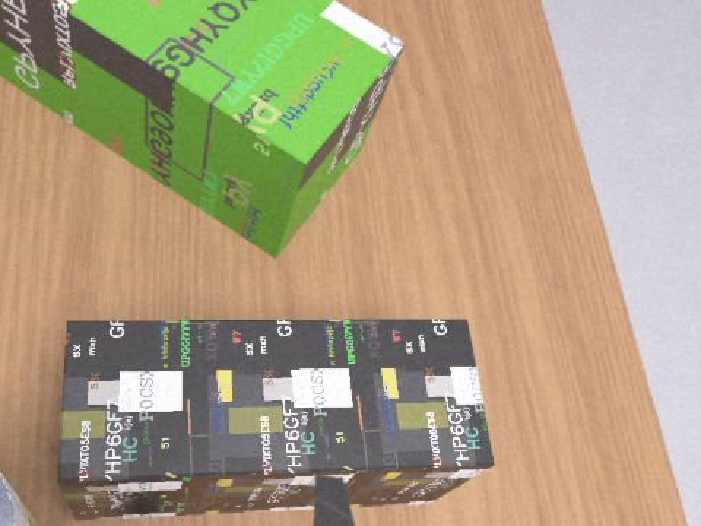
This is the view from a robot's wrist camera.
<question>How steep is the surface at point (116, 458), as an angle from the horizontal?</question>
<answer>approximately 0°</answer>
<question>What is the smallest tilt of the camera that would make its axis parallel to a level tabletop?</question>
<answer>approximately 59°</answer>
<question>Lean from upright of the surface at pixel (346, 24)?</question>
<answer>approximately 90°</answer>
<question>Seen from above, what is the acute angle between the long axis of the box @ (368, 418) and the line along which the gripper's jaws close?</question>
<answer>approximately 7°</answer>
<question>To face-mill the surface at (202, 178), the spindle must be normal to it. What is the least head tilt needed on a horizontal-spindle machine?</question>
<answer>approximately 0°</answer>
